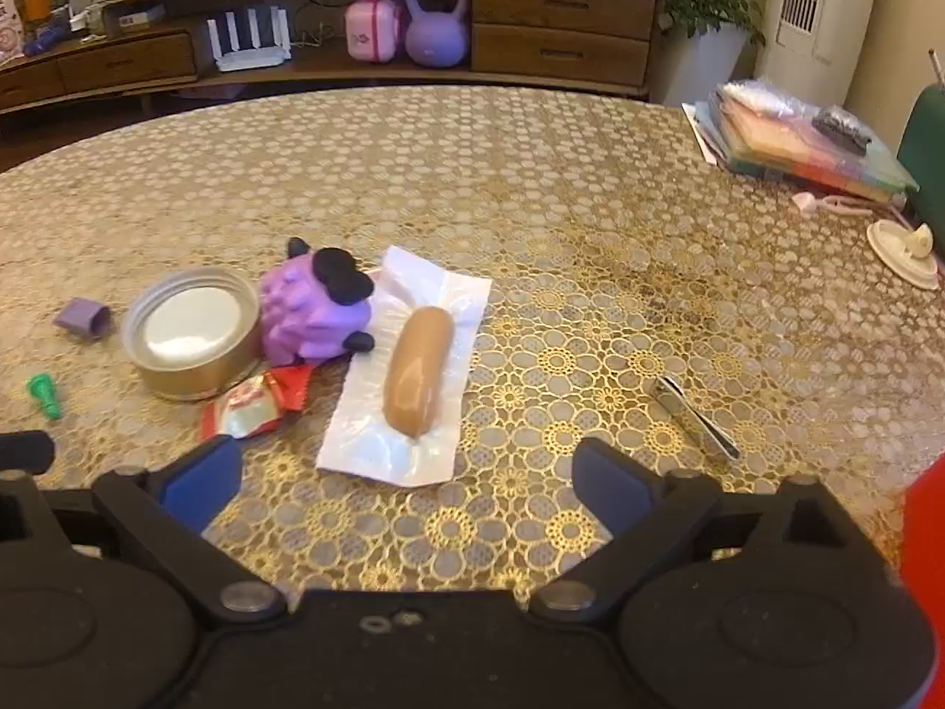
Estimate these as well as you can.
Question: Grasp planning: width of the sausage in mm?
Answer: 24 millimetres, roughly.

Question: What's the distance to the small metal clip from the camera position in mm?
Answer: Roughly 220 millimetres from the viewpoint.

